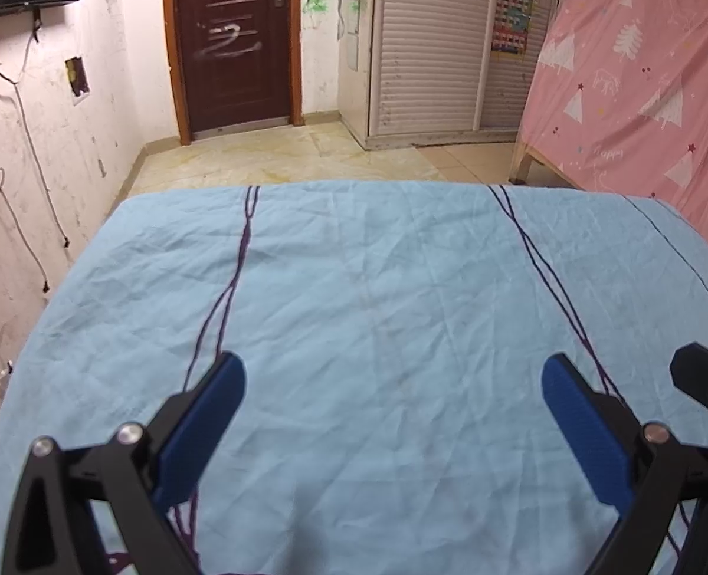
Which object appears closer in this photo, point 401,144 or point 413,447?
point 413,447

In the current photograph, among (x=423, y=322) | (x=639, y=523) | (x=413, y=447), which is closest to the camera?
(x=639, y=523)

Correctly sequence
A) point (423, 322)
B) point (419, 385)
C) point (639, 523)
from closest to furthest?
point (639, 523), point (419, 385), point (423, 322)

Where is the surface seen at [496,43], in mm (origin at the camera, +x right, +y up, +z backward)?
(862, 1522, -1771)

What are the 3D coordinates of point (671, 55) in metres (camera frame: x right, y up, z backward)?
(1.190, 0.872, -0.752)

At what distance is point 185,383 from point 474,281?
0.563ft

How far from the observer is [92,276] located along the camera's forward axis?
0.206m

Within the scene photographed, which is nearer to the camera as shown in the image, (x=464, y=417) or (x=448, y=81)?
(x=464, y=417)

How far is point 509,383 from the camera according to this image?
0.160 metres

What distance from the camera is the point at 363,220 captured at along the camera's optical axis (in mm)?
254

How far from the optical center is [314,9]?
1848mm

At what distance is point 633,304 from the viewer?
19.3 cm

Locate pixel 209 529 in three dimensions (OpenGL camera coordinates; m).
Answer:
(-0.058, -0.095, -0.110)

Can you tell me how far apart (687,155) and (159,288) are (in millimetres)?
1548

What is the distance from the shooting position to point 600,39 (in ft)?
3.339

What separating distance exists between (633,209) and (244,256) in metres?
0.360

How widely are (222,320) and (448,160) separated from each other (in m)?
2.065

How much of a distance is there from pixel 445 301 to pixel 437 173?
1841 mm

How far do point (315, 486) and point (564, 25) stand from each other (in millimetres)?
1923

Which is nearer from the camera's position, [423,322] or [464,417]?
[464,417]

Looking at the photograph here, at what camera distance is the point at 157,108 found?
2014 mm

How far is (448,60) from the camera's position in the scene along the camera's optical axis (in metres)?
1.776

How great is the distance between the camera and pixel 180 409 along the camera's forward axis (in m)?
0.083
